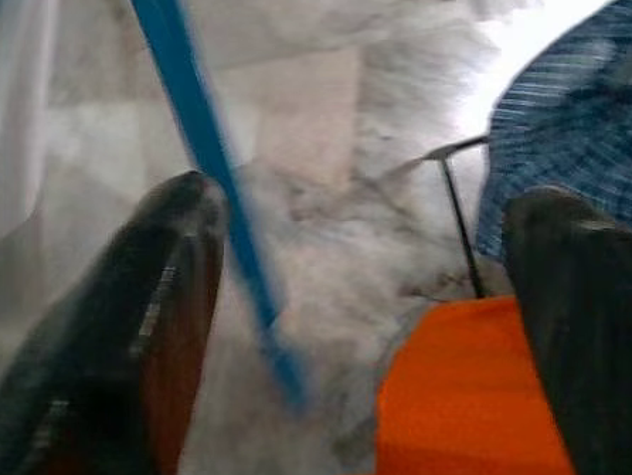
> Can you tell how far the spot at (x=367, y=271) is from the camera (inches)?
40.7
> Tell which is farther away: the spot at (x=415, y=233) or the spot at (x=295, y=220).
spot at (x=415, y=233)
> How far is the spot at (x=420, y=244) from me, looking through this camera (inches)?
44.4
